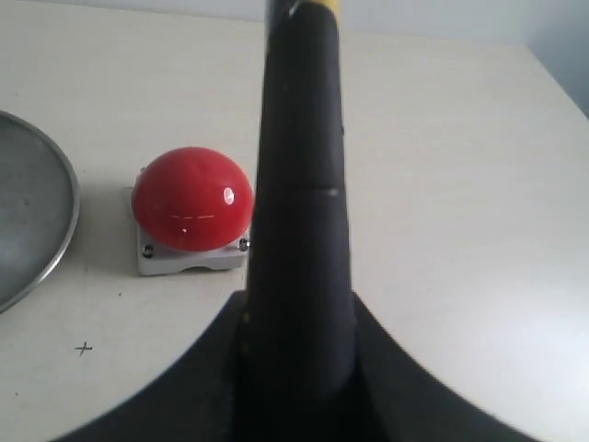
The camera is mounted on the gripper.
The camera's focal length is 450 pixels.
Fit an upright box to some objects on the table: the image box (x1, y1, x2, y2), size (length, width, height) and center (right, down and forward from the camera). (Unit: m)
1. red dome push button: [131, 147, 253, 274]; [0.084, 0.070, 0.075]; [-0.079, -0.005, 0.346] m

